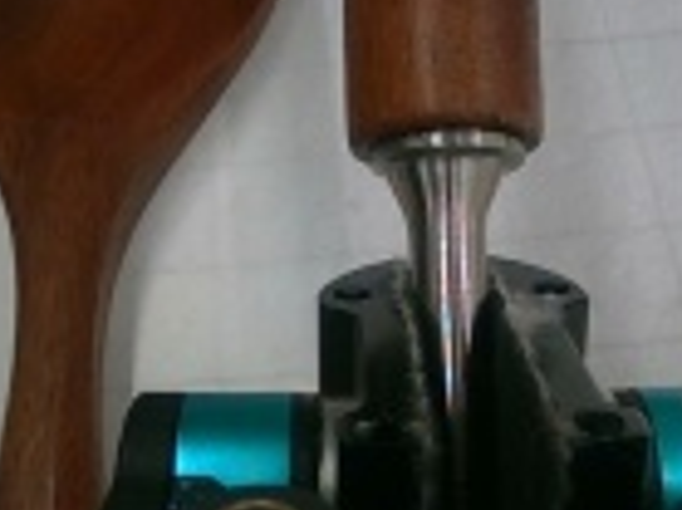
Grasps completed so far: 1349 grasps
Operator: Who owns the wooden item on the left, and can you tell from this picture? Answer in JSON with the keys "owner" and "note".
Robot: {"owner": null, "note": "The photo can't show who owns it."}
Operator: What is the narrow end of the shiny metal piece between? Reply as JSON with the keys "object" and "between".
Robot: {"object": "narrow end of the shiny metal piece", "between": "the black gripper jaws"}
Operator: How far away from the viewer does the thin metal shaft at 439,218 sit? Report lengths in centimetres. Digits only.
Robot: 9.6
Operator: In this image, is the spot at pixel 630,198 over 40cm away from the camera?
Robot: No
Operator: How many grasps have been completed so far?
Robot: 1349 grasps
Operator: In terms of distance to the camera, which is greater: the spot at pixel 115,71 or the spot at pixel 394,448?
Robot: spot at pixel 115,71
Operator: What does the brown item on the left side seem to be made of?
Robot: Wood
